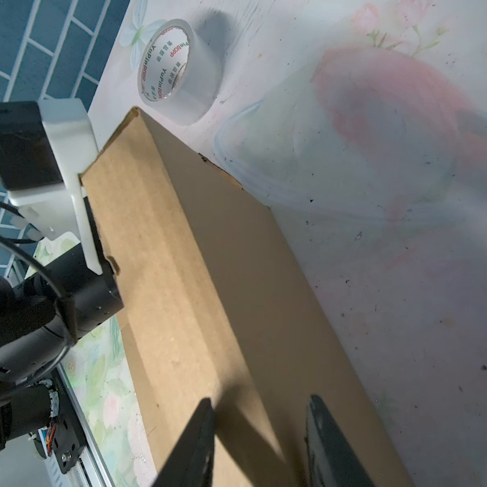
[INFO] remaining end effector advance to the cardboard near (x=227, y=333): 16 mm
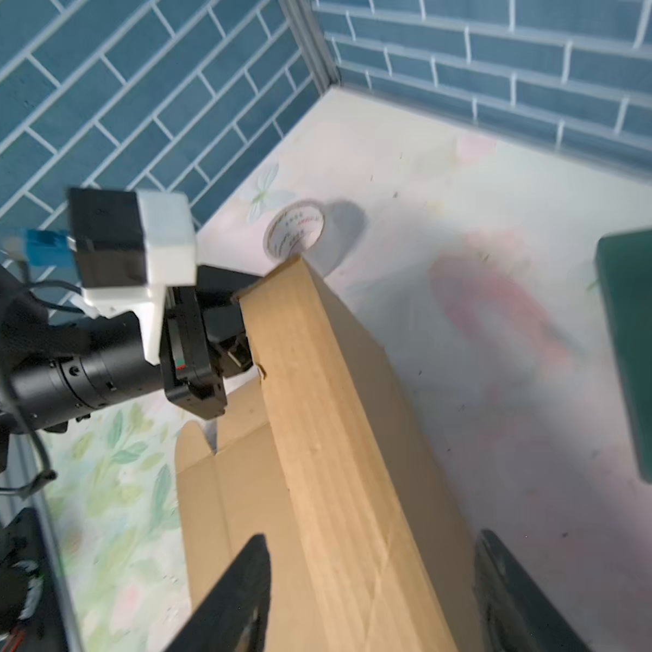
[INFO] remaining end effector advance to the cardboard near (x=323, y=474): 68 mm
